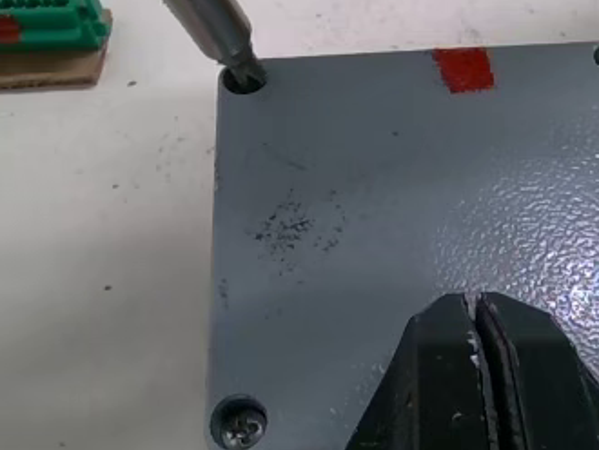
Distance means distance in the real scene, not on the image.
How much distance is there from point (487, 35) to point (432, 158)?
0.108 meters

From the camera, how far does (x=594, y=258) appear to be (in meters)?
0.104

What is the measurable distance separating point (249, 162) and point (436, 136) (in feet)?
0.103

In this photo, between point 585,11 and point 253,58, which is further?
point 585,11

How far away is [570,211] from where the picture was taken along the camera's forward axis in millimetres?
109

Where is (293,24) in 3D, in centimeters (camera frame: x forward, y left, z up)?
(21.6, 0.1, 5.9)

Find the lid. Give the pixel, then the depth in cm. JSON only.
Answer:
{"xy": [447, 233], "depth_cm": 10.9}

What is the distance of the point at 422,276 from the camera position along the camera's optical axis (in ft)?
0.348

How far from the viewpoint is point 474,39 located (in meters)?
0.208

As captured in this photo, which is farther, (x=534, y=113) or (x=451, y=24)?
(x=451, y=24)

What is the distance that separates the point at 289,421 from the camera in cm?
9.6

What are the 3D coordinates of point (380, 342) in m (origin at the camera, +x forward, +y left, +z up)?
(0.101, -0.012, -0.017)

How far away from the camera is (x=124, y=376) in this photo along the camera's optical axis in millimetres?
161

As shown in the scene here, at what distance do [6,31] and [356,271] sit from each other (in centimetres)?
14.3

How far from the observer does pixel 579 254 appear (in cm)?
10.5

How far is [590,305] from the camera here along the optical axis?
0.330 feet

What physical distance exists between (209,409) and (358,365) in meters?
0.021

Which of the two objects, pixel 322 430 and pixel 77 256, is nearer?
pixel 322 430
